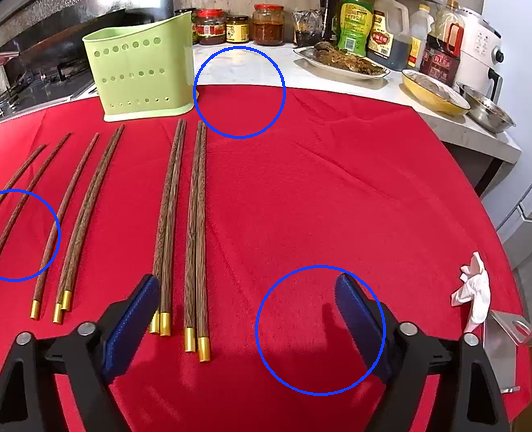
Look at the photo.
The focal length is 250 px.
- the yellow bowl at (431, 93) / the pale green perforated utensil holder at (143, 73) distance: 51.2 cm
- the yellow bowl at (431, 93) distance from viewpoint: 37.9 cm
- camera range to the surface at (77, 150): 25.0 cm
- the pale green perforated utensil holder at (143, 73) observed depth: 24.7 cm
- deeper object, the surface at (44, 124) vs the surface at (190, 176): the surface at (44, 124)
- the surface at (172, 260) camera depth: 16.8 cm
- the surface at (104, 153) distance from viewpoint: 23.9 cm
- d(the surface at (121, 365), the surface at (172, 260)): 11.1 cm
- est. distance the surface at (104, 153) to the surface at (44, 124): 25.6 cm
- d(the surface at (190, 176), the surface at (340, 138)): 18.1 cm
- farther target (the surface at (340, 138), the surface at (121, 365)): the surface at (340, 138)
